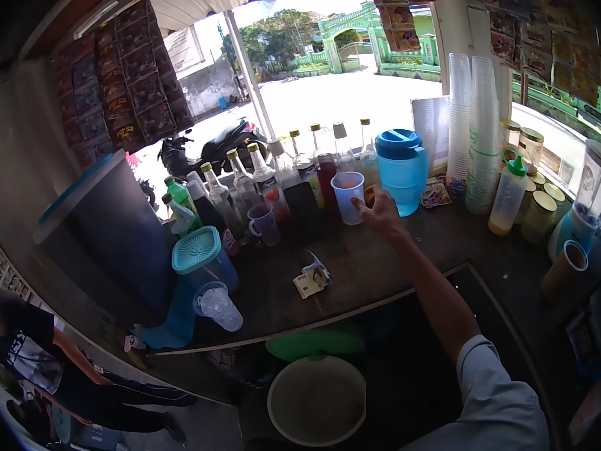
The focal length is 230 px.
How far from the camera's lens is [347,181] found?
2.102ft

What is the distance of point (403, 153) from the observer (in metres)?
0.497

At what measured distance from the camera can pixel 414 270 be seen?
38.0cm

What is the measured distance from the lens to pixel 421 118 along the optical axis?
23.47 inches

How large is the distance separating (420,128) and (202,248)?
718 millimetres

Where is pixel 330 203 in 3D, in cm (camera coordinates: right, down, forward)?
(9.5, -7.0, 73.2)

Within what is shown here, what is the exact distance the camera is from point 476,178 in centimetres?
50.4

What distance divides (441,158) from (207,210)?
0.767 meters

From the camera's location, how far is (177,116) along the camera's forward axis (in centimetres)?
49.9

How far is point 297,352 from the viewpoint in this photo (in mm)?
705

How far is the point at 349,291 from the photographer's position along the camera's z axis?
50.4cm

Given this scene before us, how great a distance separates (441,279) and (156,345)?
0.689 metres

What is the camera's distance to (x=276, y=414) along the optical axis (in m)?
0.723

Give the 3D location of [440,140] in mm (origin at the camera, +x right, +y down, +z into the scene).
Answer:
(471, -287, 640)

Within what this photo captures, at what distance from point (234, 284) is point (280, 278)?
135 millimetres

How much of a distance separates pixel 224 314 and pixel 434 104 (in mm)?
850

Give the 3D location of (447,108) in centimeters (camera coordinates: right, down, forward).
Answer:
(47.2, -38.0, 56.8)

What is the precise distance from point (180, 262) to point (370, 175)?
1.902 ft
